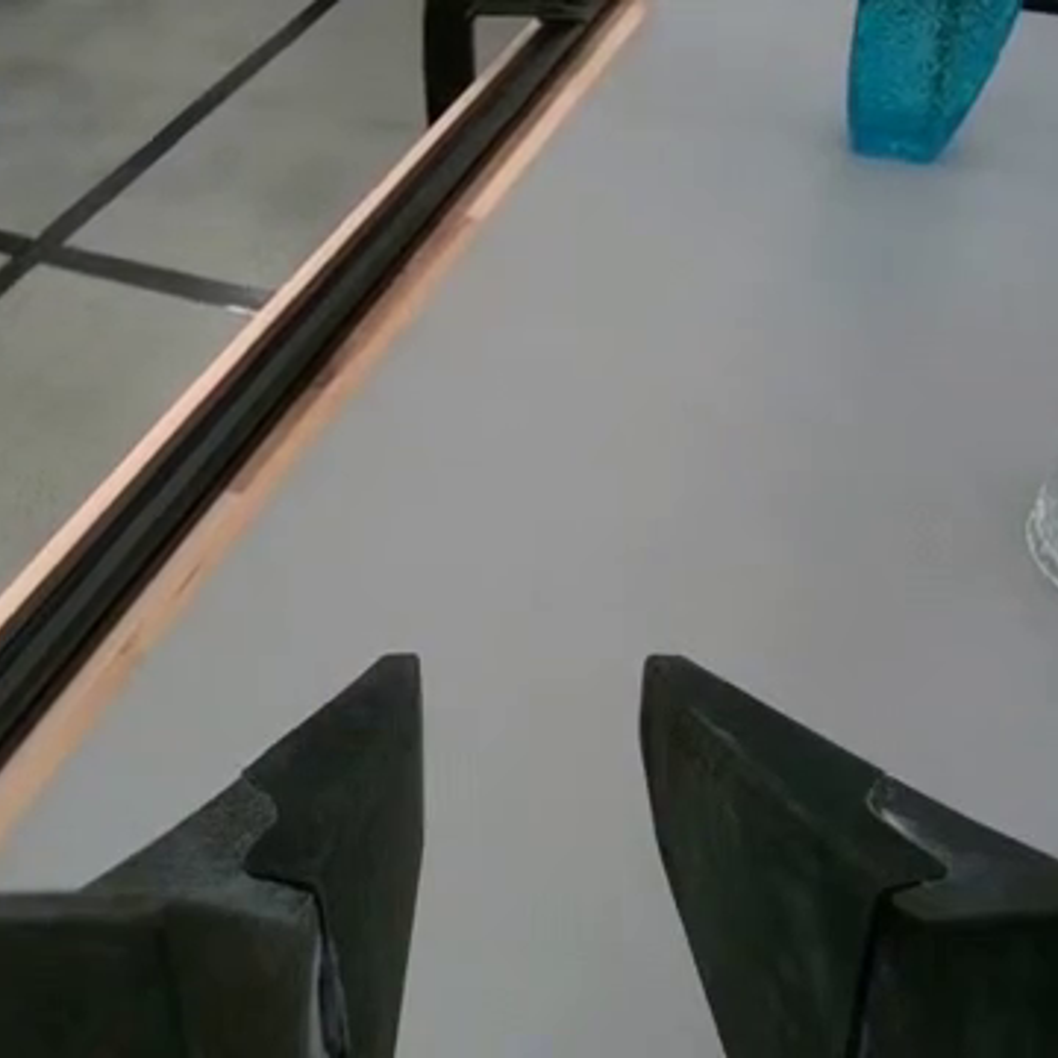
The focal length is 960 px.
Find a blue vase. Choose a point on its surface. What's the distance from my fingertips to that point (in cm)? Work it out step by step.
Where the fingertips would meet: at (532, 706), depth: about 11.0 cm
Blue vase: at (953, 48), depth: about 44.5 cm
Forward = object depth - fingertip depth = 44.5 - 11.0 = 33.5 cm
Right of the fingertips: about 23.1 cm
Down from the fingertips: about -25.1 cm
Straight-line distance = sqrt(forward^2 + right^2 + down^2) = sqrt(33.5^2 + 23.1^2 + (-25.1)^2) = 47.8 cm
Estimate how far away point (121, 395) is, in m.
1.733
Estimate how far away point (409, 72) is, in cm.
251.7
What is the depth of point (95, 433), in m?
1.673
